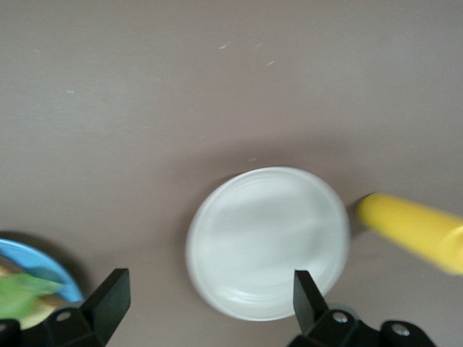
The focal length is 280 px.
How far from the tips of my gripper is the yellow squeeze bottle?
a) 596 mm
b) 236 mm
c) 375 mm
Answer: b) 236 mm
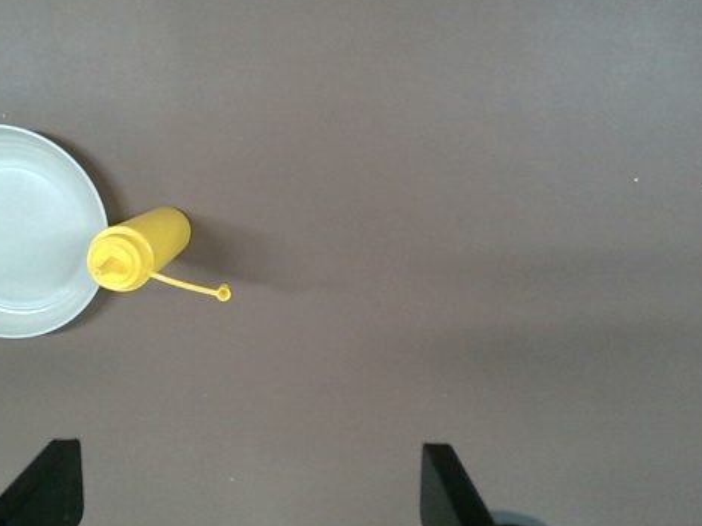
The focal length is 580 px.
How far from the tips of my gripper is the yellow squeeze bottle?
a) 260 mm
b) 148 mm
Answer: a) 260 mm
